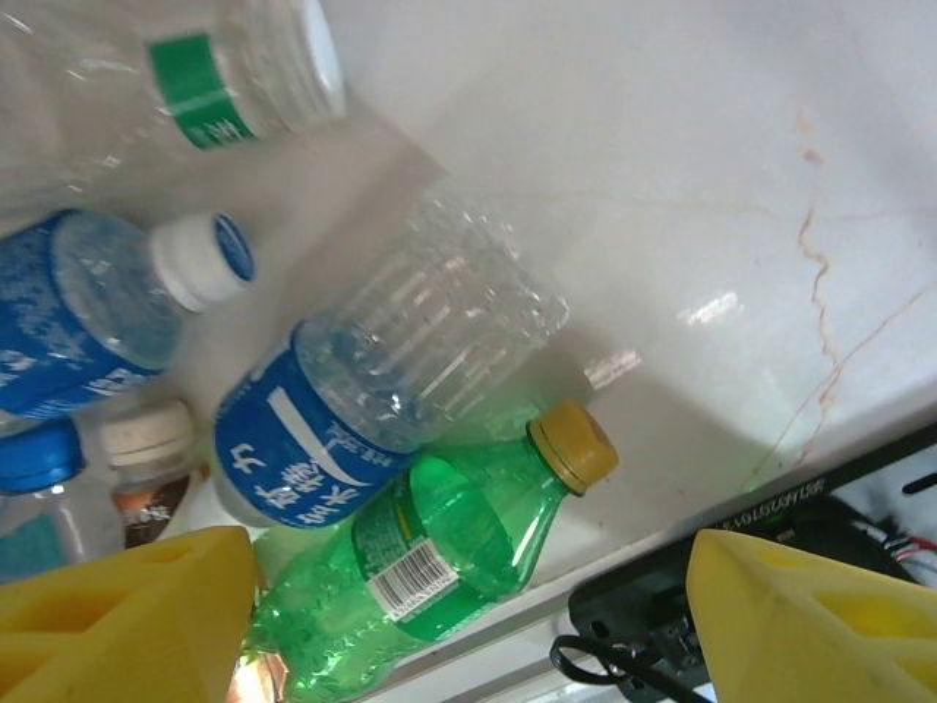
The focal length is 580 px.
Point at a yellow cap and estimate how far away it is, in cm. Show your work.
Position in the image: (567, 435)
Edges: (548, 410), (600, 479)
Apparent size = sqrt((600 - 548)^2 + (479 - 410)^2) = 86 px
Physical size ≈ 2.9 cm
Distance from the camera = focal length * physical size / apparent size = 580 * 2.9 / 86 = 19.6 cm
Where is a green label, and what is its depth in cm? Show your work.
Position in the image: (193, 88)
Edges: (167, 108), (223, 82)
Apparent size = sqrt((223 - 167)^2 + (108 - 82)^2) = 62 px
Physical size ≈ 1.9 cm
Distance from the camera = focal length * physical size / apparent size = 580 * 1.9 / 62 = 17.8 cm
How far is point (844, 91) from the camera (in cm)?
19.1
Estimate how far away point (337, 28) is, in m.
0.20
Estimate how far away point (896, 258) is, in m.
0.21
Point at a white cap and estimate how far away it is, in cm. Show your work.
Position in the image: (202, 259)
Edges: (161, 277), (245, 238)
Apparent size = sqrt((245 - 161)^2 + (277 - 238)^2) = 93 px
Physical size ≈ 3.2 cm
Distance from the camera = focal length * physical size / apparent size = 580 * 3.2 / 93 = 20.0 cm
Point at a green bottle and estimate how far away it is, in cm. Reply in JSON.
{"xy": [447, 542], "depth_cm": 19.2}
